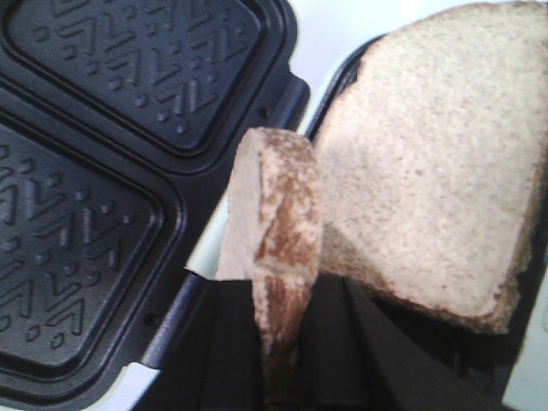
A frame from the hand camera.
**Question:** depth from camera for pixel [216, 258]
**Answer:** 22.9 centimeters

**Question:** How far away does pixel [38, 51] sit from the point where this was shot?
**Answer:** 18.8 centimeters

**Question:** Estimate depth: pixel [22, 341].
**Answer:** 19.1 centimeters

